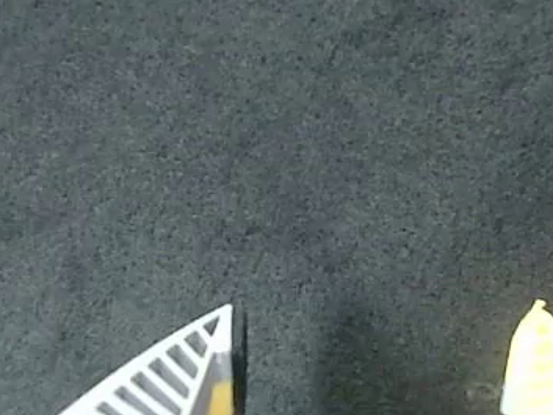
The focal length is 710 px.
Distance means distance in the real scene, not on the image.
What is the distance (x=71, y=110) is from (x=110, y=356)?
0.179ft

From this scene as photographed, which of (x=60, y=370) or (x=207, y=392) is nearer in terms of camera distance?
(x=207, y=392)

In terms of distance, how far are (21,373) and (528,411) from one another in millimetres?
106

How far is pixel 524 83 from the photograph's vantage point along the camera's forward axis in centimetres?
14.1

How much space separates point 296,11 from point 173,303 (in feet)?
0.220

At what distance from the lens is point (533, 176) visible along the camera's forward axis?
13.9 centimetres

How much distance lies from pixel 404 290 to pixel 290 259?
0.078 ft

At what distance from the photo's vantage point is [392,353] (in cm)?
14.0

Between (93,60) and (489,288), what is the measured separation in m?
0.098

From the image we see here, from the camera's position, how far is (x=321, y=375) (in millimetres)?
142

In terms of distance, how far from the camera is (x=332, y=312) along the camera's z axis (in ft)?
0.468

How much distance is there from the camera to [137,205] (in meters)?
0.153

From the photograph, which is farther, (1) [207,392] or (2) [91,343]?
(2) [91,343]

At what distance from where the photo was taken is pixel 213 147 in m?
0.152

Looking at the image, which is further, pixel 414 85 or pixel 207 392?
pixel 414 85

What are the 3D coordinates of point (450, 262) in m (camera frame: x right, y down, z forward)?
(0.034, 0.011, 0.140)

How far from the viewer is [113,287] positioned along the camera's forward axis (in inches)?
5.99

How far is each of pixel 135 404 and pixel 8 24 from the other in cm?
10.3

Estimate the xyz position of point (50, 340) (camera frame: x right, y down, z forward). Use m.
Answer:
(-0.048, 0.029, 0.153)

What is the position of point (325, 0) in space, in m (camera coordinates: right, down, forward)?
(0.010, -0.044, 0.151)

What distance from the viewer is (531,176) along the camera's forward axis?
0.139m
